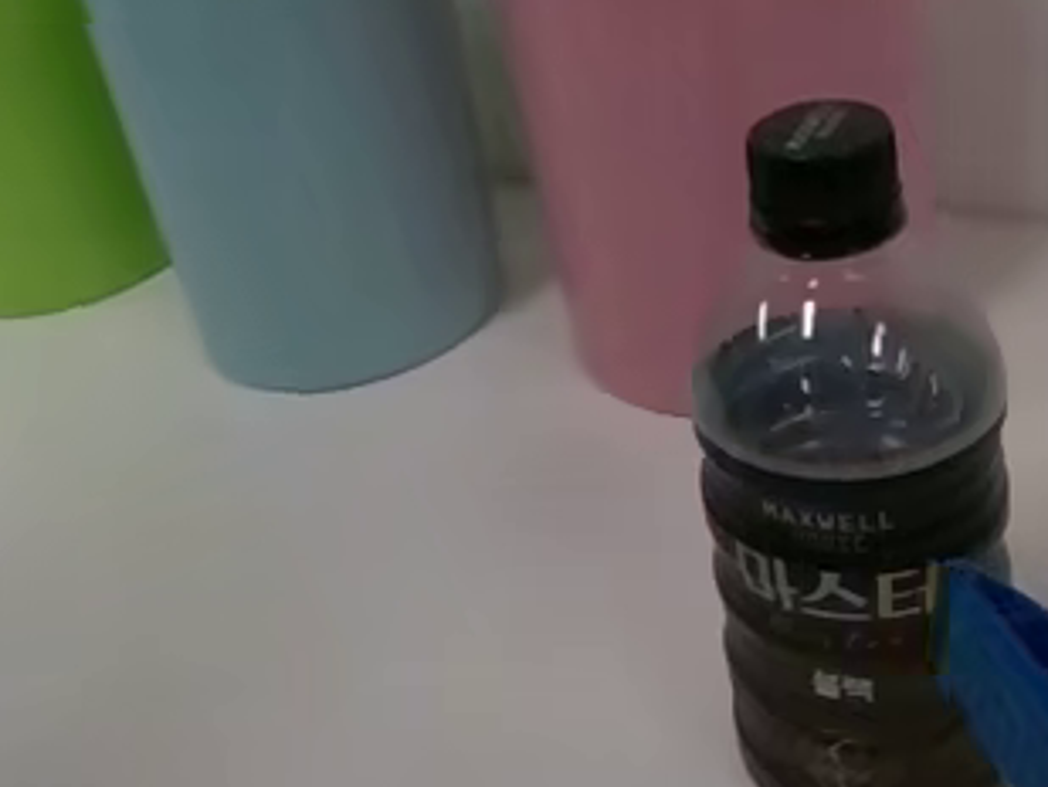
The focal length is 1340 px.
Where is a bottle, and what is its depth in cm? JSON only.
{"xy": [849, 486], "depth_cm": 27.2}
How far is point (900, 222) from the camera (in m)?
0.27
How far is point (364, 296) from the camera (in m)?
0.56
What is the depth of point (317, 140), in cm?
53.1
